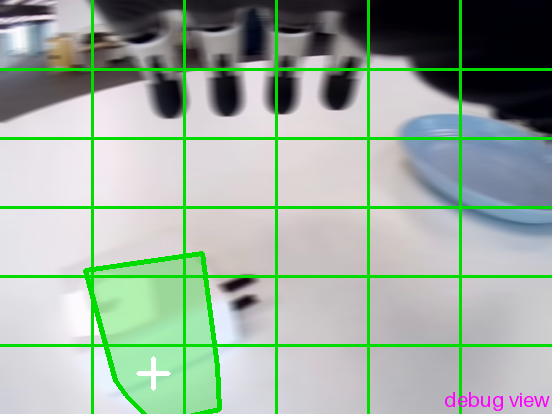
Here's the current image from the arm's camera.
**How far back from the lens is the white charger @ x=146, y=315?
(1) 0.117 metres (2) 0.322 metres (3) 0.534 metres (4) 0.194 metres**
1

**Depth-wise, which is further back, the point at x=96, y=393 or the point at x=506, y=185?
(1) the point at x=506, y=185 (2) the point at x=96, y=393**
1

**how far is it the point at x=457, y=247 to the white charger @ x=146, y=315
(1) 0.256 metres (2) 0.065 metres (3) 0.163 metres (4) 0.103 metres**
3

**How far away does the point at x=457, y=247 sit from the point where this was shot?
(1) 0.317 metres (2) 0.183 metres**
2

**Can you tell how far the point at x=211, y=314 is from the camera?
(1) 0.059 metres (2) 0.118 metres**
2

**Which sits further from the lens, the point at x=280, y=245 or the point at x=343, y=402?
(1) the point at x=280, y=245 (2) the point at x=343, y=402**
1

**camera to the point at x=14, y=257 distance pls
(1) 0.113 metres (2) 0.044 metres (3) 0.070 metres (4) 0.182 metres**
4

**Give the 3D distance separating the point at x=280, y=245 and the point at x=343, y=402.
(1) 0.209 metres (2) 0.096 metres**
2

